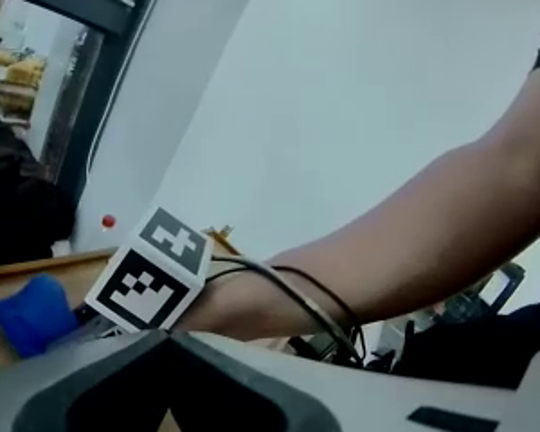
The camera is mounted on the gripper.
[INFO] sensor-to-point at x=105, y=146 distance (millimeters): 562
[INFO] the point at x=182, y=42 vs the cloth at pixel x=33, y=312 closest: cloth at pixel x=33, y=312
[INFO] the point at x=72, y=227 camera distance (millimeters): 626
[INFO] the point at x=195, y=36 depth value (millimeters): 464
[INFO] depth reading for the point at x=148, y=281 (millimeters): 167
